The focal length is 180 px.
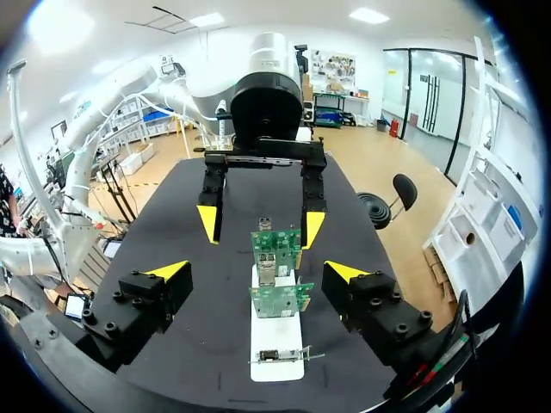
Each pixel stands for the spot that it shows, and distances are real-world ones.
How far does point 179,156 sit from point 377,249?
3060 mm

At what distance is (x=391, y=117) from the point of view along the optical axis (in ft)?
10.98

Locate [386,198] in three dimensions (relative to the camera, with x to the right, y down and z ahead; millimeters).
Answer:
(1285, -26, 1606)

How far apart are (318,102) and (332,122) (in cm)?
56.8

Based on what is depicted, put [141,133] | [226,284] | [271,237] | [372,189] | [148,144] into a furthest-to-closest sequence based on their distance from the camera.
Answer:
[141,133] > [148,144] > [372,189] > [226,284] > [271,237]

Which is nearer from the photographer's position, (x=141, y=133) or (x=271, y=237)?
(x=271, y=237)

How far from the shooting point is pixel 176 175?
25.71 inches

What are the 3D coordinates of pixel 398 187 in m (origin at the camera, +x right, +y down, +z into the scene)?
(0.833, -0.085, 0.905)

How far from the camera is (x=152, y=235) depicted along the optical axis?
41.6 cm

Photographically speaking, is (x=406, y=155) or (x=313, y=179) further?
(x=406, y=155)

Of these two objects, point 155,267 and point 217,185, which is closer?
point 217,185

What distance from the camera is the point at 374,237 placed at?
1.214ft

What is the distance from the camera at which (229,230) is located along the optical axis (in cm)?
42.7

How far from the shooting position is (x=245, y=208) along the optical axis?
48.3 cm

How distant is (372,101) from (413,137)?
53.90 inches

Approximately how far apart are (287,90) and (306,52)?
165.49 inches

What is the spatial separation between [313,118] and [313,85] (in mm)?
936

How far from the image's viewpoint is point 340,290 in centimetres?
7.7

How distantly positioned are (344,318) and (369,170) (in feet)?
7.90

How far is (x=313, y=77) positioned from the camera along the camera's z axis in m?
3.22

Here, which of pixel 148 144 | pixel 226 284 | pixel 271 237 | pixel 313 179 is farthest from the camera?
pixel 148 144

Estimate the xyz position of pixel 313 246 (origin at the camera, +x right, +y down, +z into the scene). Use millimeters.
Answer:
(107, 99, 373)

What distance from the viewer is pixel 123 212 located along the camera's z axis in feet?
4.74
